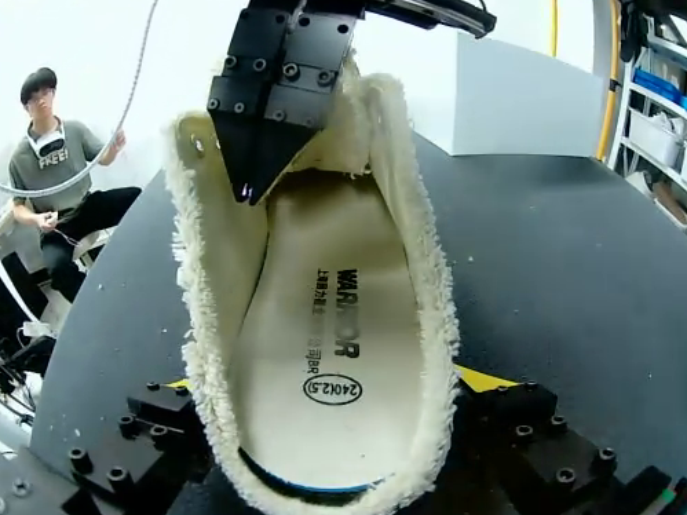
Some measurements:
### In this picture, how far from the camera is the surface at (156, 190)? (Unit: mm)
~305 mm

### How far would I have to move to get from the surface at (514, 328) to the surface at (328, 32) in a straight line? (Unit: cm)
~15.5 cm

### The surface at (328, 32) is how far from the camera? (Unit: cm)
~8.0 cm

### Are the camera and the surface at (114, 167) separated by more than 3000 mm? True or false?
false

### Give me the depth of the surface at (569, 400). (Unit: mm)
~91 mm

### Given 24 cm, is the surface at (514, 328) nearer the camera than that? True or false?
true

